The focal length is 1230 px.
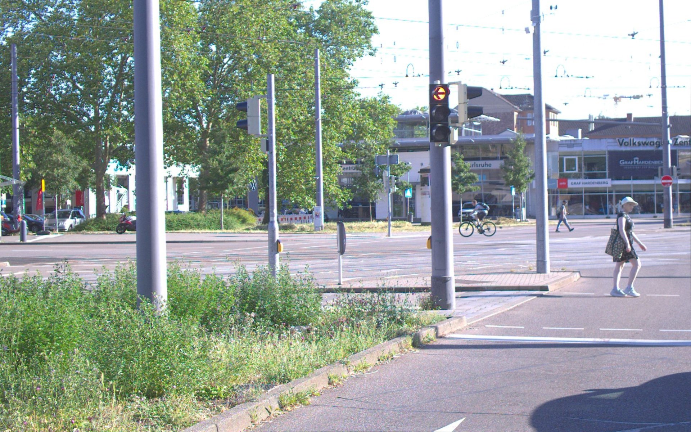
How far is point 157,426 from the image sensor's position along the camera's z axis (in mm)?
7878

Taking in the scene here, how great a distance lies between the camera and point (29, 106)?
6942cm

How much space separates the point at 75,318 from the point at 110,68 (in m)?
64.4

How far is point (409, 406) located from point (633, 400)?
1.77 m

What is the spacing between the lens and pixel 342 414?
350 inches

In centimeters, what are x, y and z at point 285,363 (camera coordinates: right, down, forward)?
(-48, 125, 1023)

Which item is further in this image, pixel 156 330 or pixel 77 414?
pixel 156 330

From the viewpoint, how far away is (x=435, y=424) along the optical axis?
8.45 m

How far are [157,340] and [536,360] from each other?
4396 millimetres

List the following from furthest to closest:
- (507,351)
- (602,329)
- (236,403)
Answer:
(602,329)
(507,351)
(236,403)

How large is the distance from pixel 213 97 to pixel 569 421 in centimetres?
6890

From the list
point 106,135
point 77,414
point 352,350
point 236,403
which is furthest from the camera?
point 106,135

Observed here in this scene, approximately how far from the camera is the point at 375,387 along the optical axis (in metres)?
9.98

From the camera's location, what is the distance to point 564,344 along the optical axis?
13.3 metres

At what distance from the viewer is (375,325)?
39.9 feet

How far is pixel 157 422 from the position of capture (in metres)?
7.96

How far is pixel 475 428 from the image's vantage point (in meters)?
8.20

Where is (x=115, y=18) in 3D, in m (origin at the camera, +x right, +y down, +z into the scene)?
(-13.22, -11.16, 71.71)

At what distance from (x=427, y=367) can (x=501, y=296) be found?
8860 mm

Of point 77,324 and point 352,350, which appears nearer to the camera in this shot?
point 77,324

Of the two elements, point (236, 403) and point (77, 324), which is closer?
point (236, 403)

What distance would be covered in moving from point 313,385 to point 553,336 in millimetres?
5477

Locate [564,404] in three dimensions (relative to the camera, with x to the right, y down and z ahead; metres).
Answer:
(1.67, 1.45, 9.33)
